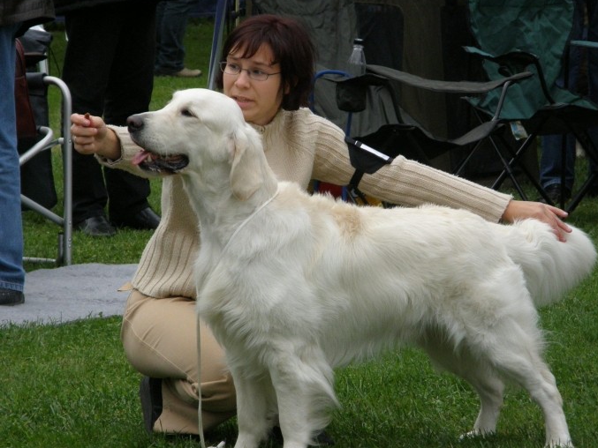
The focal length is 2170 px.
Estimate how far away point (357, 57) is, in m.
13.61
